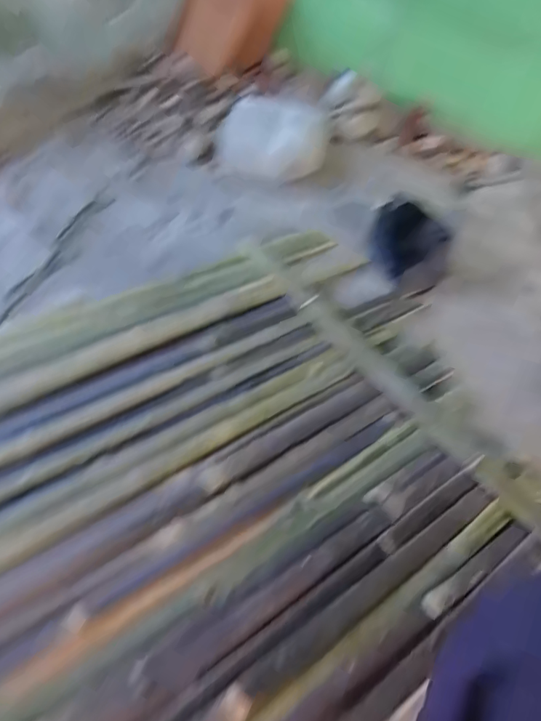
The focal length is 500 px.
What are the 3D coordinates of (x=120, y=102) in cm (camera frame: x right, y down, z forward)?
(-43.2, -74.4, 142.6)

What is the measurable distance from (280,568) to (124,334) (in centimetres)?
46.9

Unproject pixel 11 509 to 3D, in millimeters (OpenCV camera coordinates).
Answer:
(-331, 190, 632)

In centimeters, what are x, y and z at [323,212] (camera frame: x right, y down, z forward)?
(12.4, -34.3, 115.0)

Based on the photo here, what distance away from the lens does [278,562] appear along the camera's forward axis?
618mm

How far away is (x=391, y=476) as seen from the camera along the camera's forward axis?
0.68 m

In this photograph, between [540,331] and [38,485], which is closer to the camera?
[38,485]

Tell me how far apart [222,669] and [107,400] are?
0.40m

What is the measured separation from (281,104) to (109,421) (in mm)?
850

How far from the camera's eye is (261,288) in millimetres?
928

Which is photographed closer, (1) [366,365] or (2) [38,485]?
(2) [38,485]

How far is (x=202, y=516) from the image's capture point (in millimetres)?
639

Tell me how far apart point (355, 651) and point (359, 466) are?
22.8 centimetres

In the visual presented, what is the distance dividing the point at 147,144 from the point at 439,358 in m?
1.05

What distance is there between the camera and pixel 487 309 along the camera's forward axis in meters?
0.95

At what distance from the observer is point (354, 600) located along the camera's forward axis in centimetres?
58.7

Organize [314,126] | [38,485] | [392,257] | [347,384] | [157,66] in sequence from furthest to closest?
1. [157,66]
2. [314,126]
3. [392,257]
4. [347,384]
5. [38,485]

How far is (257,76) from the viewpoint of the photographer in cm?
154.4

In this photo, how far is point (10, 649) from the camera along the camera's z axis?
20.70 inches

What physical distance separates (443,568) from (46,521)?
50.0 cm

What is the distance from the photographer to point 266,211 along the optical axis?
3.890 feet

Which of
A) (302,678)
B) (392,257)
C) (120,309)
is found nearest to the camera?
(302,678)
